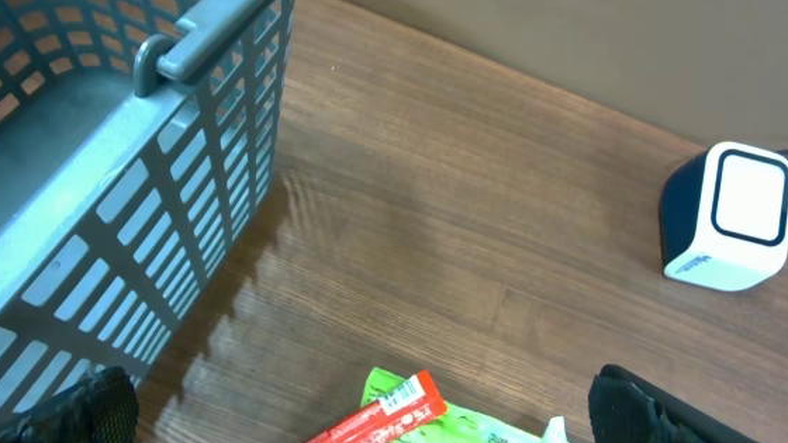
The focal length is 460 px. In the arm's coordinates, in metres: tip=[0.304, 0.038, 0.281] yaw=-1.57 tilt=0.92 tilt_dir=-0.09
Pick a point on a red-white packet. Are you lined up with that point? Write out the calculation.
Red-white packet: pixel (410, 405)
Where the gripper would land if it went straight down: (316, 437)
Offset right in the picture: about 0.067 m
Offset up in the picture: about 0.023 m
Picture right, in the arm's axes = (cos(yaw), sin(yaw)) = (cos(-1.57), sin(-1.57)) = (0.001, -1.000)
Picture up, in the arm's axes = (-sin(yaw), cos(yaw)) = (1.000, 0.001)
Move = offset right * picture right + offset up * picture up = 0.067 * (0.001, -1.000) + 0.023 * (1.000, 0.001) = (0.023, -0.067) m
Goal = tip + move = (0.304, 0.038) + (0.023, -0.067) = (0.327, -0.029) m
Length of the move = sqrt(0.023^2 + (-0.067)^2) = 0.071 m
Lined up (within 0.02 m)? 0.071 >= 0.02, so no
